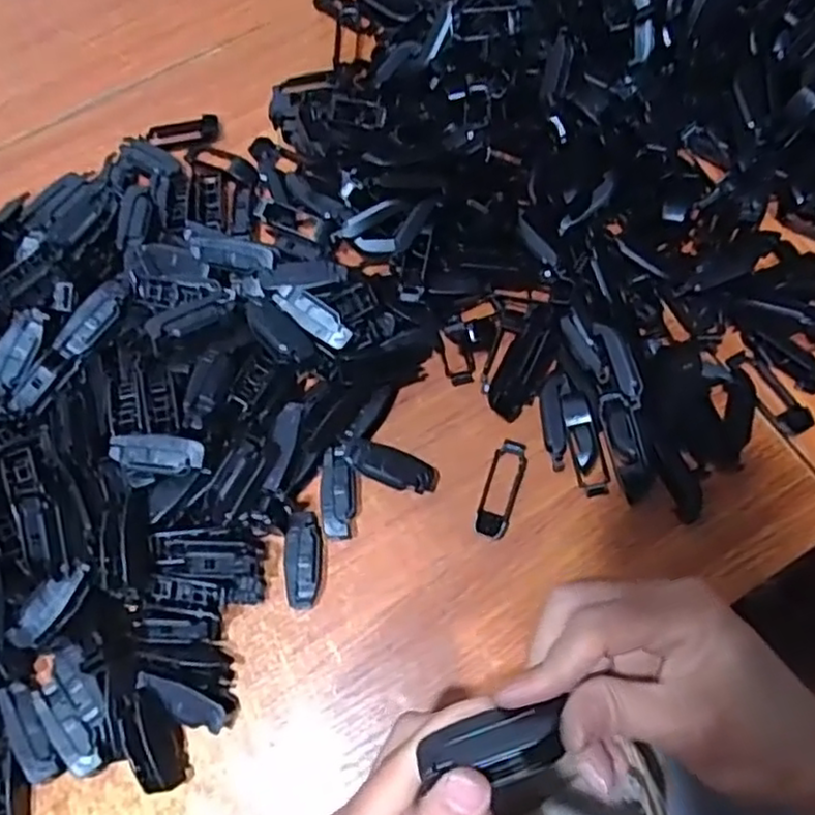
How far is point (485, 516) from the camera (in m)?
0.374
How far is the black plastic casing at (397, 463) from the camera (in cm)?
37.8
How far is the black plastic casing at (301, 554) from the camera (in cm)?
37.0
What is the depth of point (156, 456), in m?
0.348
